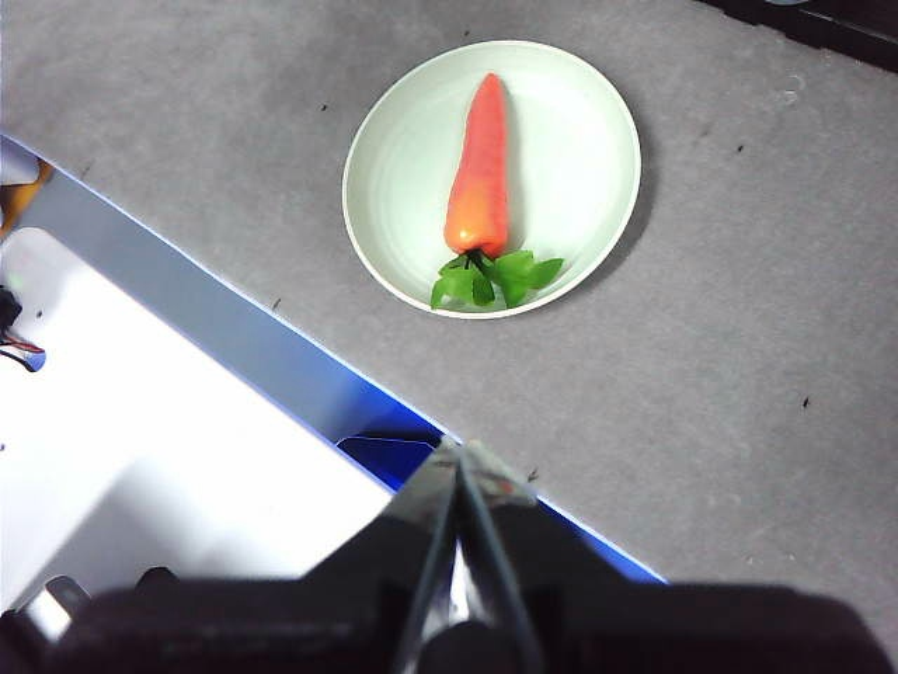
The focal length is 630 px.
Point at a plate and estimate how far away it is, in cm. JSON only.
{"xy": [571, 129], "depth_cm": 43.2}
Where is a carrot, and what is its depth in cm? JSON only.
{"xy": [474, 232], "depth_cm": 38.8}
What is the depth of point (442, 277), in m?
0.40
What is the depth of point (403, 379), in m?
0.42
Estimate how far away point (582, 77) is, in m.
0.42
